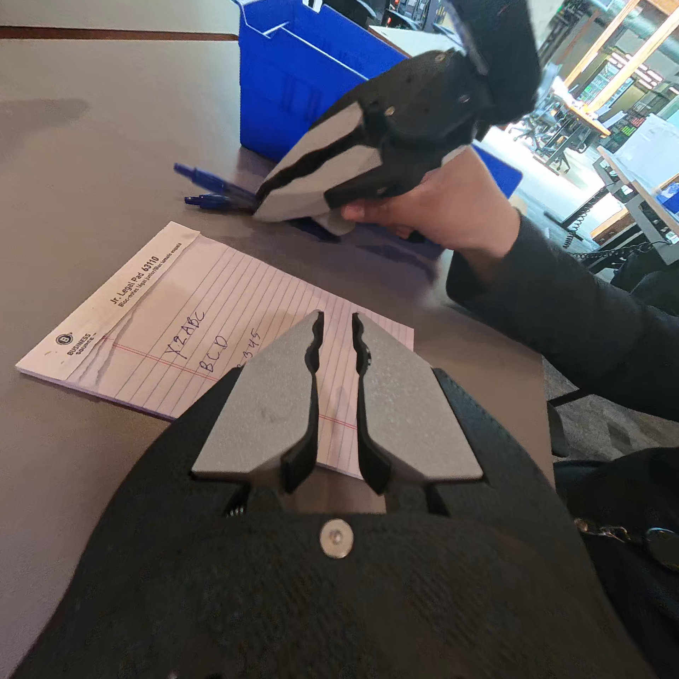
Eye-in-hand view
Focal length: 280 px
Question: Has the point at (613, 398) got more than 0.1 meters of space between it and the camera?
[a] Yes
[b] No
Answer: a

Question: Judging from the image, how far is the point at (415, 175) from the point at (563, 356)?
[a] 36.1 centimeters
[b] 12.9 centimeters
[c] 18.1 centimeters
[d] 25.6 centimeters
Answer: d

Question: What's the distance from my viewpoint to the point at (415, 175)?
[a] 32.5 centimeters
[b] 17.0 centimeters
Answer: b

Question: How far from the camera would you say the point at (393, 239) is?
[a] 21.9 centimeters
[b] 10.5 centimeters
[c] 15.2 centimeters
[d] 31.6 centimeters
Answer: d

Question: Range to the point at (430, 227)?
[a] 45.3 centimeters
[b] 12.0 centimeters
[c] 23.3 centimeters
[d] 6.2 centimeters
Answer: c

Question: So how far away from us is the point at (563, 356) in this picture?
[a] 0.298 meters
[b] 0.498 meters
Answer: a

